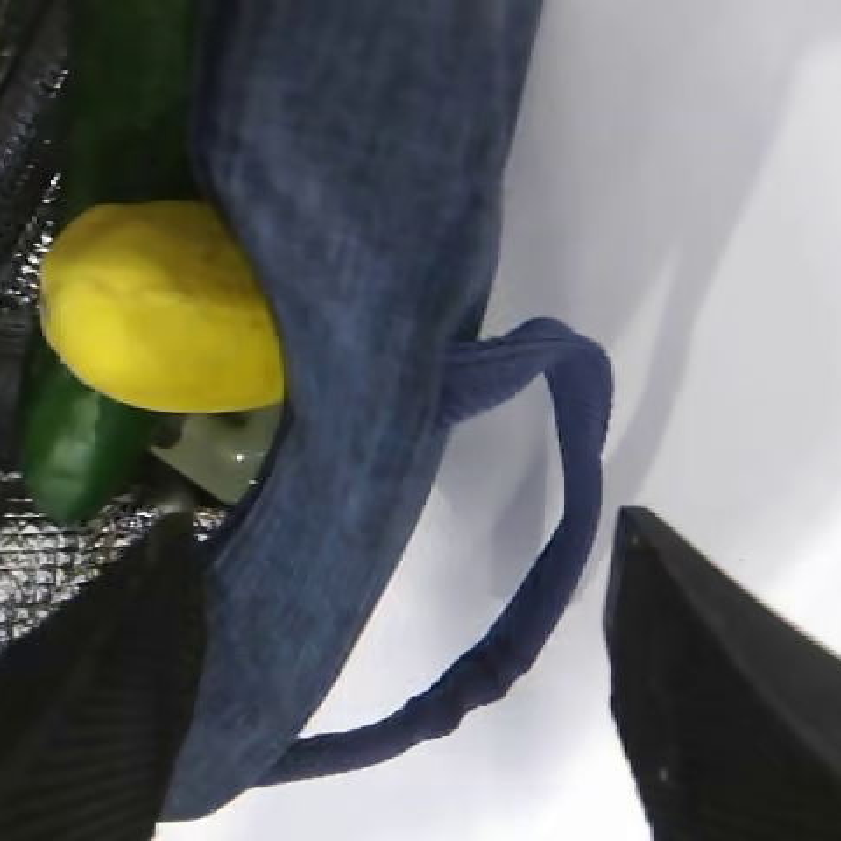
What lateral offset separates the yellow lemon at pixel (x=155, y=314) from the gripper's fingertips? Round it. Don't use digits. Five centimetres left.
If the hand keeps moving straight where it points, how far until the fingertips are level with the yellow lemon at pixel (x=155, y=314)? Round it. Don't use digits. Six centimetres.
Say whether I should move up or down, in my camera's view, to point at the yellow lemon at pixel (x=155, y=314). Up.
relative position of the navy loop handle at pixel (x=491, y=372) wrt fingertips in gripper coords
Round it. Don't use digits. Two centimetres right, then two centimetres up, then three centimetres forward.
